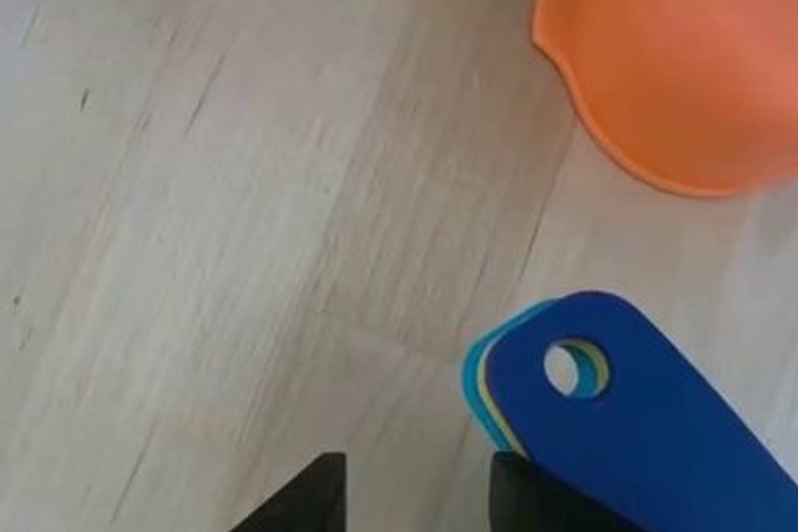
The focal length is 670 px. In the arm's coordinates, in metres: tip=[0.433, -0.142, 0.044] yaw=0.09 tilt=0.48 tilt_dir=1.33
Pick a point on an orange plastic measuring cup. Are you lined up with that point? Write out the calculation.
Orange plastic measuring cup: at (749, 83)
Spot straight below the gripper: (369, 467)
Gap right in the image ~ 0.067 m
Gap up in the image ~ 0.073 m
Image right, in the arm's axes = (cos(yaw), sin(yaw)) = (cos(0.09), sin(0.09)) = (0.996, 0.090)
Image up, in the arm's axes = (-sin(yaw), cos(yaw)) = (-0.090, 0.996)
Move = gap right * image right + gap up * image up = 0.067 * (0.996, 0.090) + 0.073 * (-0.090, 0.996) = (0.060, 0.079) m
Target = tip + move = (0.433, -0.142) + (0.060, 0.079) = (0.493, -0.063) m
Distance to move = sqrt(0.060**2 + 0.079**2) = 0.099 m
Lined up (within 0.02 m)? 0.099 >= 0.02, so no
